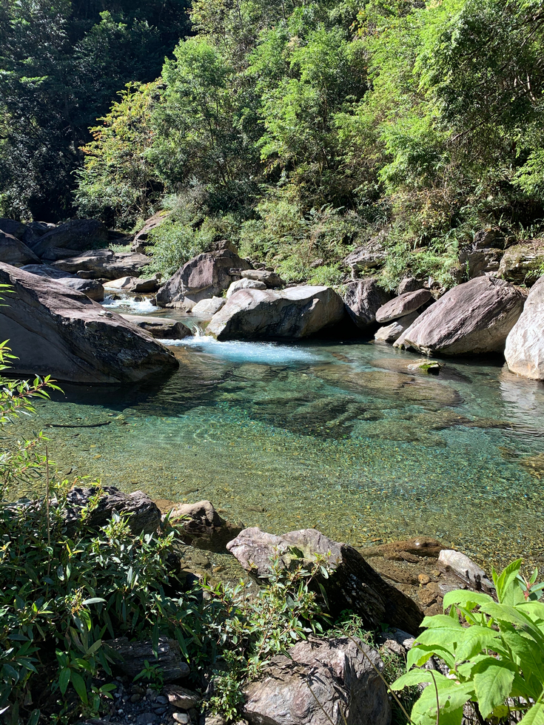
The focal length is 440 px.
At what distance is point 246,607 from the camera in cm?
207

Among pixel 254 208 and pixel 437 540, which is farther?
pixel 254 208

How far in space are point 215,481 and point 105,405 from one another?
8.88ft

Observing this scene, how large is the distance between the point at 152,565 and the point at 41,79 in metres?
39.1

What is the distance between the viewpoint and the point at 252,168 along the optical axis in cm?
2223

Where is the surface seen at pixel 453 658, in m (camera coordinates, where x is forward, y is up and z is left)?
(1.38, -0.93, -0.57)

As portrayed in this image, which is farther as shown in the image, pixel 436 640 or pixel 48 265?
pixel 48 265

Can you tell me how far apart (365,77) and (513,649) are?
71.4ft

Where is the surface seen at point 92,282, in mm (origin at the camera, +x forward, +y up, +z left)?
(15422, 2813, 6359)

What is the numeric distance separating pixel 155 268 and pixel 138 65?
83.7ft

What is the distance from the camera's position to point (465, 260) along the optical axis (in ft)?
36.3

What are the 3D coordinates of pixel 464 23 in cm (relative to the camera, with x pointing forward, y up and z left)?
(884, 687, -390)

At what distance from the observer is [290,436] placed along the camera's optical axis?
17.6 ft

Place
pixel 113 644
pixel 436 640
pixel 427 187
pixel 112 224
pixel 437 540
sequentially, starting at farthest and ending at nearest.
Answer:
pixel 112 224 > pixel 427 187 > pixel 437 540 > pixel 113 644 > pixel 436 640

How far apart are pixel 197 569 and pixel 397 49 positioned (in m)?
16.3

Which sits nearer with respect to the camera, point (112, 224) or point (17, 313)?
point (17, 313)

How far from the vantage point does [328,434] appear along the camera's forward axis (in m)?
5.45

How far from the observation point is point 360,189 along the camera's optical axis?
16609 millimetres

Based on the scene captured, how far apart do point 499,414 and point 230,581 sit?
4992 millimetres

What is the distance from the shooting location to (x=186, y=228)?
19906mm

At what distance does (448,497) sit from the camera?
4.08 meters

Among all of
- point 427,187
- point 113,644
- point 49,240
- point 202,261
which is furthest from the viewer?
point 49,240

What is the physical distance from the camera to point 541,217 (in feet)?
36.4
